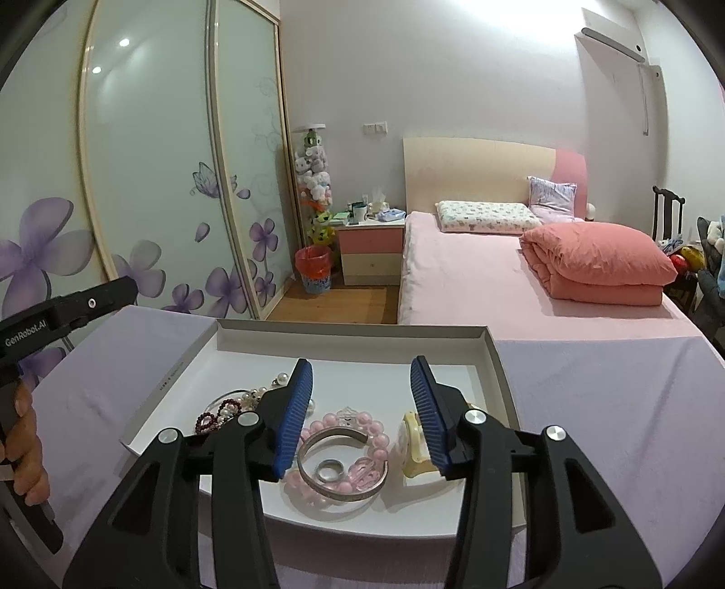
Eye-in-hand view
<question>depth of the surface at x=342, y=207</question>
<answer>roughly 82.3 inches</answer>
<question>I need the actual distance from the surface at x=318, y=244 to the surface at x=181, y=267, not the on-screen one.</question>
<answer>roughly 44.3 inches</answer>
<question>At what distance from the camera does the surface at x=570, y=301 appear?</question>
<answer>roughly 33.8 inches</answer>
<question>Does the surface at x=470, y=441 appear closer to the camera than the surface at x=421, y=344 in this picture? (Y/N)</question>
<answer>Y</answer>
